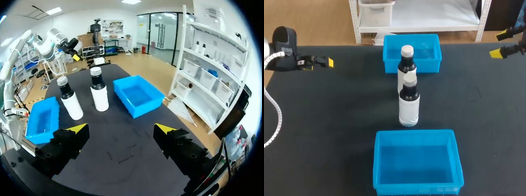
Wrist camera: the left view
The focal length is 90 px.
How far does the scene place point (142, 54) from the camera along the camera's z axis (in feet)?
13.106

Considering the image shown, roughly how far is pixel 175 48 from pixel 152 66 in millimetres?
1276

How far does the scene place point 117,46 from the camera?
3.832 m

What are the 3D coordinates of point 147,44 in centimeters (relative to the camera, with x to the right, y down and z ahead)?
(88.8, -264.9, 385.4)

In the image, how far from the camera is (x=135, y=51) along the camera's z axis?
410.7 centimetres

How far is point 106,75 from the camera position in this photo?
66.4cm

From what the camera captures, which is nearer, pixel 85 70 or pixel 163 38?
pixel 85 70

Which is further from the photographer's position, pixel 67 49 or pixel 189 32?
pixel 189 32

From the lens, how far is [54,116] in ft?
0.911

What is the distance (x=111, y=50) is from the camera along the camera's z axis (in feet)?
12.121

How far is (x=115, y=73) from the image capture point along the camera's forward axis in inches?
27.35

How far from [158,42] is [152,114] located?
4060 millimetres

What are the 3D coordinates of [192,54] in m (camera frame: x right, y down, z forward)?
(1.250, -0.829, 1.329)

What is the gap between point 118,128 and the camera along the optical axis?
0.337m

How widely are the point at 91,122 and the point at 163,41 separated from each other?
404.4 cm

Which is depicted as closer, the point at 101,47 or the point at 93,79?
the point at 93,79

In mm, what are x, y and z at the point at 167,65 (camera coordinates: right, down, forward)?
(1417, -1231, 3130)

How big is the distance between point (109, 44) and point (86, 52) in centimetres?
130.8

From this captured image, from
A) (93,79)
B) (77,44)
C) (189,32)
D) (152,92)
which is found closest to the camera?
(93,79)

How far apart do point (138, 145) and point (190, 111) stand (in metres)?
1.461

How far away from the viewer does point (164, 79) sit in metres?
2.259

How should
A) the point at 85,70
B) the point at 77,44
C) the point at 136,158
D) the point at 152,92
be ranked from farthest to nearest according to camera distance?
the point at 77,44, the point at 85,70, the point at 152,92, the point at 136,158

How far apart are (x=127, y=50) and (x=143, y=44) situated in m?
0.926
